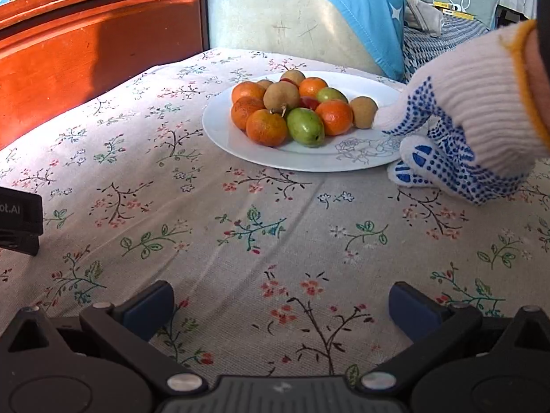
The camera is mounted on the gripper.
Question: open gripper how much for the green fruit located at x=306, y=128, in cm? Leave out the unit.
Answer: 2.8

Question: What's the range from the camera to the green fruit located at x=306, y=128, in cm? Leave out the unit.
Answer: 24.6

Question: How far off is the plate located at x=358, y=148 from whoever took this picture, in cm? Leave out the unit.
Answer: 25.8

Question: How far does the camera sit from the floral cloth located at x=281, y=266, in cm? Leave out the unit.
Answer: 17.1

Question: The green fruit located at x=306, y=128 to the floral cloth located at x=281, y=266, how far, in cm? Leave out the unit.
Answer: 11.9

